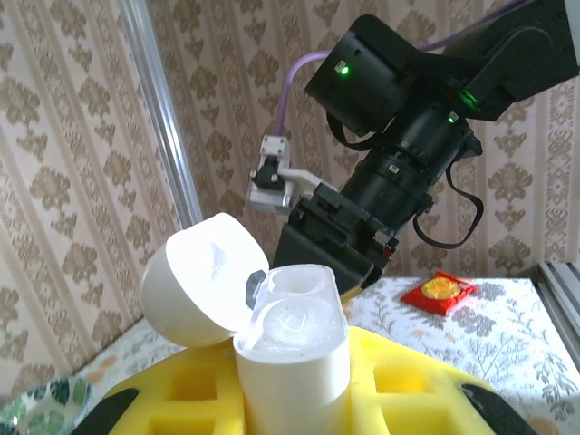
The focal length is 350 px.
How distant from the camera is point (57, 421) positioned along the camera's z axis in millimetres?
461

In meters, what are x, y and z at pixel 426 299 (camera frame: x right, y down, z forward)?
(0.218, 0.133, 0.575)

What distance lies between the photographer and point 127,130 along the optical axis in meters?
0.721

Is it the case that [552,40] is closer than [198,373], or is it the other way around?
[198,373]

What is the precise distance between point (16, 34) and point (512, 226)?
2.874 ft

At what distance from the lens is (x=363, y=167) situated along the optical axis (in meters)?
0.266

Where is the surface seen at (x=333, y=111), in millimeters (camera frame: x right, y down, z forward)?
(30, -79, 263)

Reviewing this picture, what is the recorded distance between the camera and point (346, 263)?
8.55 inches

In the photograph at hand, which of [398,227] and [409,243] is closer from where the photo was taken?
[398,227]

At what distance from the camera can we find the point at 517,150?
23.27 inches

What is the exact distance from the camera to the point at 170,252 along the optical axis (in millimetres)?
60

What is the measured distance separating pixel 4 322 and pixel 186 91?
0.532 meters

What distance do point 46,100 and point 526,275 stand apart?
0.897 meters

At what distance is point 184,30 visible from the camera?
0.718 m

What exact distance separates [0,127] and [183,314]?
2.061 feet

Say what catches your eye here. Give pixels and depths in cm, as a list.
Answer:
- red packet [438,292]: 58.2 cm
- white charging case [292,349]: 5.8 cm

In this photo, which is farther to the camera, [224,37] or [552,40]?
[224,37]

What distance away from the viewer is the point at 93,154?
2.120 feet
